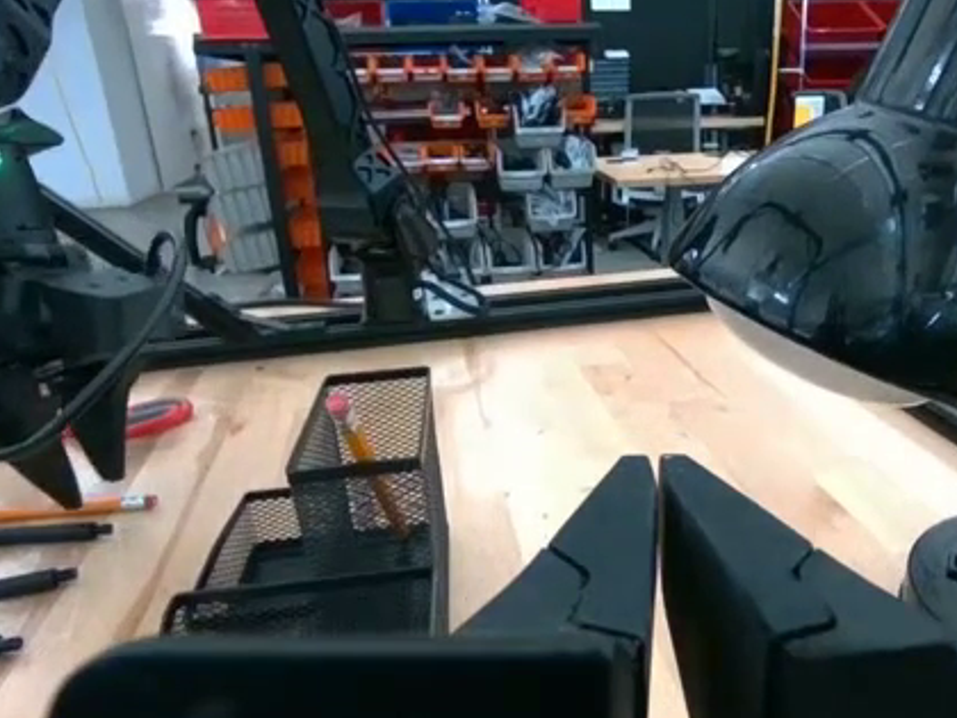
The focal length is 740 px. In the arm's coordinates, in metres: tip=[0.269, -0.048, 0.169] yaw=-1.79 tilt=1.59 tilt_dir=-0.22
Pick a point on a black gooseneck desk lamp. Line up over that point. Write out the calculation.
Black gooseneck desk lamp: at (857, 249)
Where the gripper would land: below the picture
Gap right in the picture ≈ 0.075 m
Gap up in the picture ≈ 0.124 m
Picture right, in the arm's axes = (cos(yaw), sin(yaw)) = (cos(-1.79), sin(-1.79)) = (-0.217, -0.976)
Picture up, in the arm's axes = (-sin(yaw), cos(yaw)) = (0.976, -0.217)
Move = gap right · picture right + gap up · picture up = 0.075 · (-0.217, -0.976) + 0.124 · (0.976, -0.217) = (0.105, -0.100) m
Goal = tip + move = (0.269, -0.048) + (0.105, -0.100) = (0.374, -0.148) m
Length of the move = √(0.105² + (-0.100)²) = 0.145 m
Lined up before the move (within 0.02 m)? 0.145 ≥ 0.02, so no
